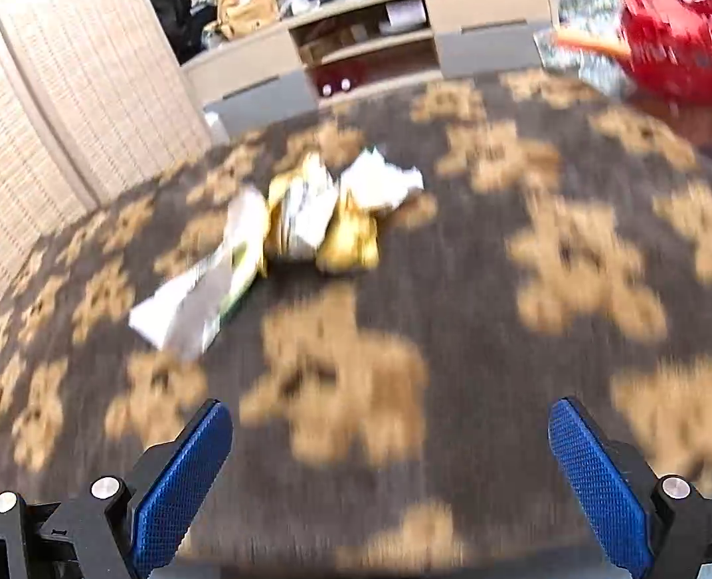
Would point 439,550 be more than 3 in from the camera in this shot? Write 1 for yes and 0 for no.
1
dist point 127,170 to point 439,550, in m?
approx. 1.025 m
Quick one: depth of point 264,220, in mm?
approx. 285 mm
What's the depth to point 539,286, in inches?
approx. 9.0 in
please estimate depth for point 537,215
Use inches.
approx. 10.7 in
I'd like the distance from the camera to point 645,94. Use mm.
approx. 364 mm
